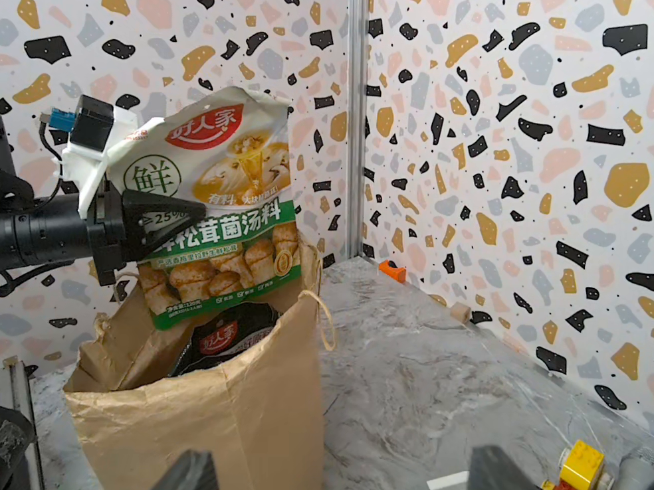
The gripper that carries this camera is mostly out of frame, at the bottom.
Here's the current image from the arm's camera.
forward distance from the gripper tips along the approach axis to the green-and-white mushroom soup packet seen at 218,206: 33.5 cm
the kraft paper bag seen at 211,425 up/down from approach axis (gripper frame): 21.1 cm down
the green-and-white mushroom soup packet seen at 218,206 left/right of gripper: Left
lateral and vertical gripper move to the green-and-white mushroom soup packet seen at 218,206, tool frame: 12.7 cm to the left, 10.1 cm down
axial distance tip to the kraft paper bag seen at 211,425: 18.6 cm
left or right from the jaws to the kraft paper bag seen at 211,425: Left
